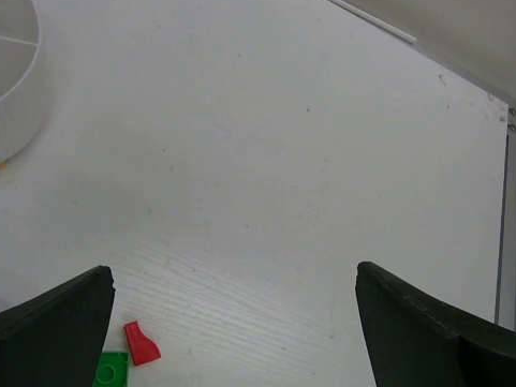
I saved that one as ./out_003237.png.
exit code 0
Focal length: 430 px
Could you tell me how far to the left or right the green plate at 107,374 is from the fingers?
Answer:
Left: 96 mm
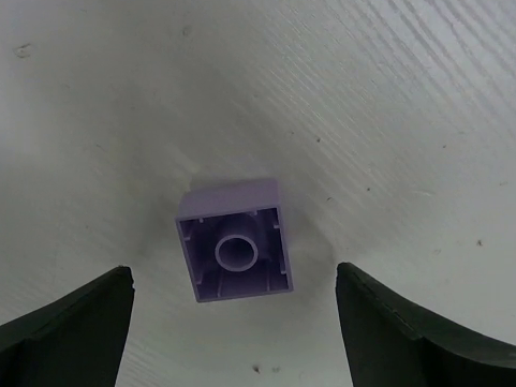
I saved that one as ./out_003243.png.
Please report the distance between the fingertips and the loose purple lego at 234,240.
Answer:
About 17 mm
